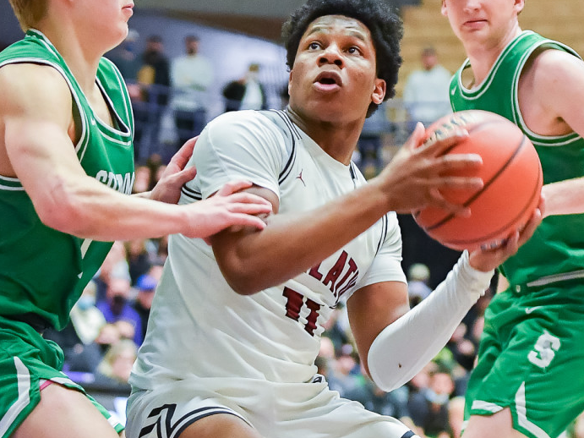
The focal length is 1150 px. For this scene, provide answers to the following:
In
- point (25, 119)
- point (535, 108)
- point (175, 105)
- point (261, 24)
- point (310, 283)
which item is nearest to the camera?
point (25, 119)

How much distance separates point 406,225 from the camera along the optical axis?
1333 centimetres

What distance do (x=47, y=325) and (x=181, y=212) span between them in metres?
0.62

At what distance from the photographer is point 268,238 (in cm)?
282

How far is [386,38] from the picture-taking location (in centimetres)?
359

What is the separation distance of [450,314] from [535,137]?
1.02 m

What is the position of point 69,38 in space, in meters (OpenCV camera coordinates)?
(-0.63, -0.51, 3.24)

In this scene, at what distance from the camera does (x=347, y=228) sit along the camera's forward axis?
278 centimetres

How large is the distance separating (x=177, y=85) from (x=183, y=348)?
1290 centimetres

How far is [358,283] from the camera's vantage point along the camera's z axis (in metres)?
3.64

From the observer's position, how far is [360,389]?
411 inches

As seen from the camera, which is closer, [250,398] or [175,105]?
[250,398]

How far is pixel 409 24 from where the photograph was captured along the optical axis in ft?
61.6

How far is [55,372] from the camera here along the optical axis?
9.91 feet

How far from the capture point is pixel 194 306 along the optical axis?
128 inches

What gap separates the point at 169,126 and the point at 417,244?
11.8 feet

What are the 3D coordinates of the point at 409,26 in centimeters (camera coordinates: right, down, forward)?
(192, -314, 1878)

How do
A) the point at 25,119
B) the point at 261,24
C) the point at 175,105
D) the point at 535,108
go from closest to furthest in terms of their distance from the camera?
the point at 25,119
the point at 535,108
the point at 175,105
the point at 261,24

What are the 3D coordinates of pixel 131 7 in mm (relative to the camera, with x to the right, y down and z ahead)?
(-476, -628, 3403)

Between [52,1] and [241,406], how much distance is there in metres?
1.25

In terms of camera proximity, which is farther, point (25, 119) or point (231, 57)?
point (231, 57)

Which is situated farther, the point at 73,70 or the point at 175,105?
the point at 175,105

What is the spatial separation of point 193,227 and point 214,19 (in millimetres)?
17595
